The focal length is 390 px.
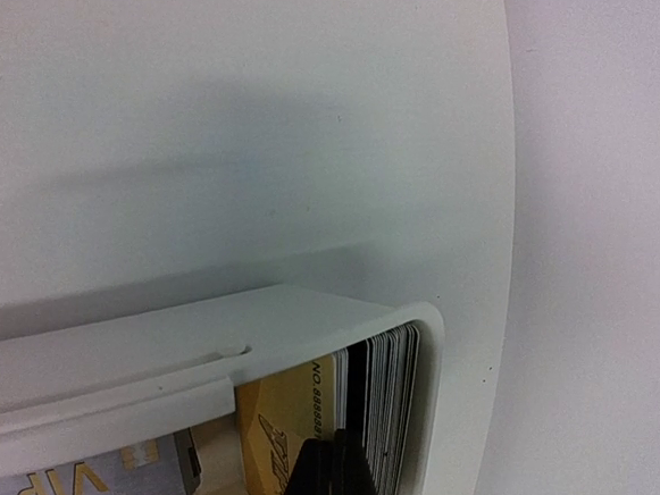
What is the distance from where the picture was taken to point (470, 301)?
0.24 metres

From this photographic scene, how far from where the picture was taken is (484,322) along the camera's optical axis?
10.27 inches

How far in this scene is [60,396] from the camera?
5.7 cm

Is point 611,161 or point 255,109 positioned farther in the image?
point 611,161

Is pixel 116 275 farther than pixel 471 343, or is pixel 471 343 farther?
pixel 471 343

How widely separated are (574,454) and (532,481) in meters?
0.07

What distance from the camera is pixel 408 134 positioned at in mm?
179

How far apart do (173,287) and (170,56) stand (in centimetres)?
7.3

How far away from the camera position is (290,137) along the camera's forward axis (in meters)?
0.14

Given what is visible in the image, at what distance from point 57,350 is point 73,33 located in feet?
0.29

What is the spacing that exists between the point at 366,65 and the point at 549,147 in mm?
196

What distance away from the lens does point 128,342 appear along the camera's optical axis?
0.09 meters

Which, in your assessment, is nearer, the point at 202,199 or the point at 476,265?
the point at 202,199

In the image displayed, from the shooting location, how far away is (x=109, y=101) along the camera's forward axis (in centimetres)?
9.5

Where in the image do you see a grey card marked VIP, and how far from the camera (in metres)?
(81, 488), 0.079 metres

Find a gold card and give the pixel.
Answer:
(280, 426)

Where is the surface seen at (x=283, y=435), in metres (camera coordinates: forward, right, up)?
(0.104, -0.013, -0.055)

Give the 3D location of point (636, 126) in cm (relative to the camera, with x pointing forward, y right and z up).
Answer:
(21.2, 22.1, 8.8)

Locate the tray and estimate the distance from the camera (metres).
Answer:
(251, 312), 0.109 metres

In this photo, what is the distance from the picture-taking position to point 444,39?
19.0 centimetres
